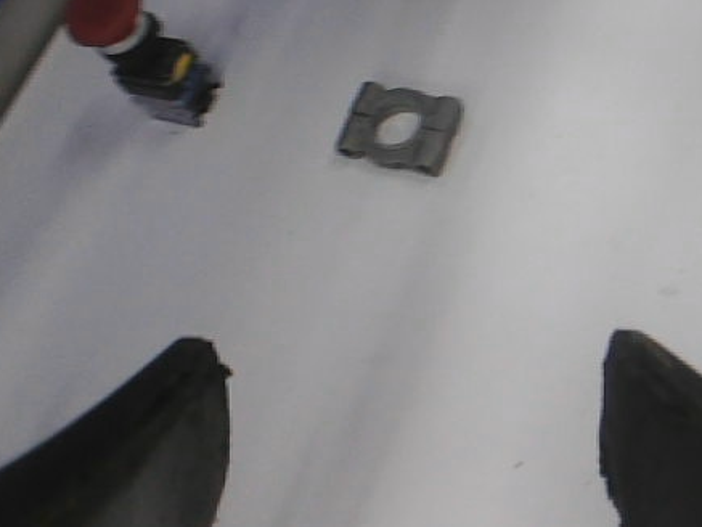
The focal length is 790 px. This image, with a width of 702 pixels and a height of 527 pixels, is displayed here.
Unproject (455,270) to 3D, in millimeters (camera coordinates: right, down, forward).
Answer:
(44, 3, 334)

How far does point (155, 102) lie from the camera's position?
15.81 inches

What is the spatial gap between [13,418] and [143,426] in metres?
0.325

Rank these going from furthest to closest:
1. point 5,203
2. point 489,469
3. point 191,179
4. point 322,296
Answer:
point 5,203 → point 191,179 → point 322,296 → point 489,469

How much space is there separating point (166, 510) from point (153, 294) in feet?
0.973

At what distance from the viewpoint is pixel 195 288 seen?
0.377 meters

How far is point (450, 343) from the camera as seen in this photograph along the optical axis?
32.2cm

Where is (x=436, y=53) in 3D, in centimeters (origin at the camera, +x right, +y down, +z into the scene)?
(4.2, -10.4, 38.3)

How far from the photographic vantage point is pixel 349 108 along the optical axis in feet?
1.271

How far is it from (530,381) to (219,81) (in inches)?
9.19

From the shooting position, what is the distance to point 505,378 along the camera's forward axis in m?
0.309

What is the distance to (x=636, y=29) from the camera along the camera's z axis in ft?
1.144

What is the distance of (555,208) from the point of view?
329mm

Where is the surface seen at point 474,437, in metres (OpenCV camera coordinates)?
(0.047, 0.066, 0.305)

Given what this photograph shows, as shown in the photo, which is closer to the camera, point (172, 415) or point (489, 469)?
point (172, 415)

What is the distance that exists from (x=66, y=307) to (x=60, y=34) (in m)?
0.184

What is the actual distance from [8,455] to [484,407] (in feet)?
0.718

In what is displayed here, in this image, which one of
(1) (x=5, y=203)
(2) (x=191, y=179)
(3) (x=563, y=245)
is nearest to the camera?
(3) (x=563, y=245)

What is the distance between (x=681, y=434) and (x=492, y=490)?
21.6 centimetres

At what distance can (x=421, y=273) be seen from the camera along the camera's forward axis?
339mm

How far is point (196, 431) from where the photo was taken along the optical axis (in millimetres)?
106

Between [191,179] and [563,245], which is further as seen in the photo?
[191,179]

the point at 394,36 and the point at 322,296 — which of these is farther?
the point at 394,36
